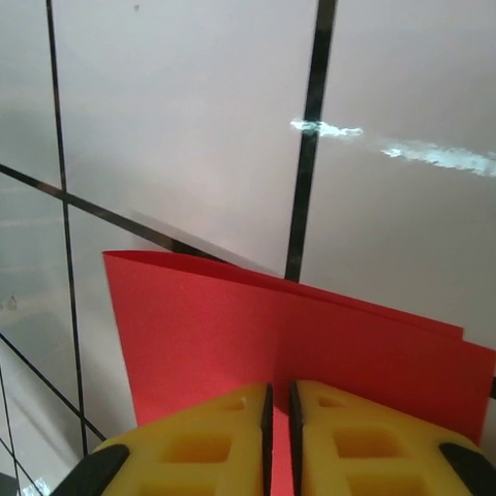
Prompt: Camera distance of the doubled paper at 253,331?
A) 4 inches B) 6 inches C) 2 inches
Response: A

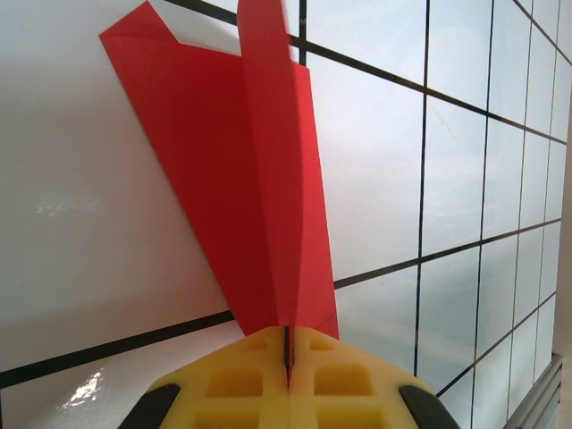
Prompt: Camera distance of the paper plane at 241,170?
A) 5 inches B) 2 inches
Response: A

